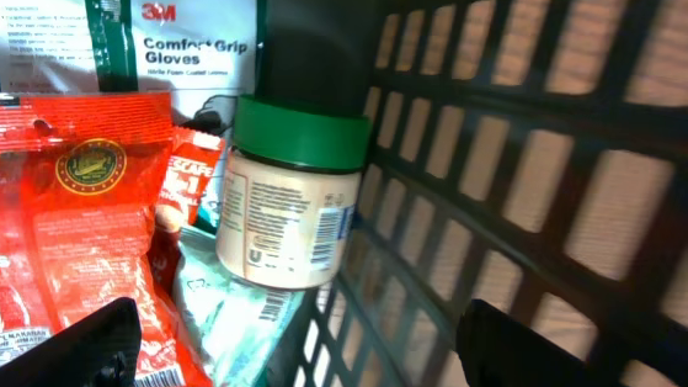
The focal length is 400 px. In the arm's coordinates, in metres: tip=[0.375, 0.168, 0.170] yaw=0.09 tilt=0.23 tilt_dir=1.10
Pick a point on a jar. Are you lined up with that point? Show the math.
Jar: at (288, 197)
Where the gripper would land: (270, 204)
Error right in the picture ≈ 0.007 m
Error up in the picture ≈ 0.003 m
Picture right, in the arm's axes = (cos(yaw), sin(yaw)) = (cos(0.09), sin(0.09)) = (0.996, 0.090)
Picture up, in the arm's axes = (-sin(yaw), cos(yaw)) = (-0.090, 0.996)
Move = error right * picture right + error up * picture up = 0.007 * (0.996, 0.090) + 0.003 * (-0.090, 0.996) = (0.007, 0.004) m
New position = tip + move = (0.375, 0.168) + (0.007, 0.004) = (0.382, 0.172) m
Distance to move = sqrt(0.007^2 + 0.004^2) = 0.008 m
Lined up (within 0.02 m)? 0.008 < 0.02, so yes
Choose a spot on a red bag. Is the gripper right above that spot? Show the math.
Red bag: at (36, 228)
Where the gripper would land: (270, 204)
Error right in the picture ≈ -0.103 m
Error up in the picture ≈ -0.010 m
Picture right, in the arm's axes = (cos(yaw), sin(yaw)) = (cos(0.09), sin(0.09)) = (0.996, 0.090)
Picture up, in the arm's axes = (-sin(yaw), cos(yaw)) = (-0.090, 0.996)
Move = error right * picture right + error up * picture up = -0.103 * (0.996, 0.090) + (-0.010) * (-0.090, 0.996) = (-0.102, -0.019) m
New position = tip + move = (0.375, 0.168) + (-0.102, -0.019) = (0.273, 0.149) m
Distance to move = sqrt((-0.102)^2 + (-0.019)^2) = 0.104 m
Lined up (within 0.02 m)? 0.104 >= 0.02, so no
